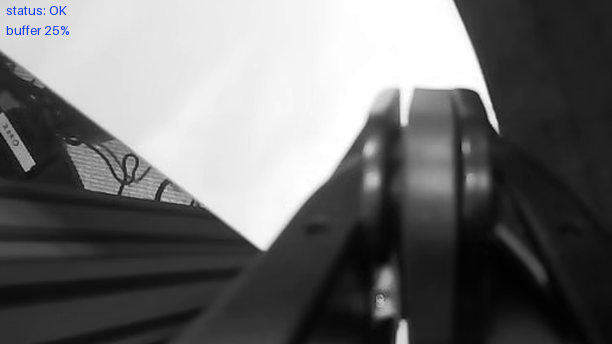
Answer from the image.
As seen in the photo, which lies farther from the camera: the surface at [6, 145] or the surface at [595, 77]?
The farther one is the surface at [6, 145].
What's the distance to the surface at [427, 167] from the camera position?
Estimated at 9 centimetres.
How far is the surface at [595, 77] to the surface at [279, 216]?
Somewhere around 9 centimetres.
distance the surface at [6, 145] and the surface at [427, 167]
I'd say 75 centimetres.
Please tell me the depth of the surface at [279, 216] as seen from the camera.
Depth: 18 centimetres.
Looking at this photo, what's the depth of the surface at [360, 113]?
18 centimetres.
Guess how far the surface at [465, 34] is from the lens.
About 18 centimetres.
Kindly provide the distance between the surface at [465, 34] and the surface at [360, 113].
~4 centimetres
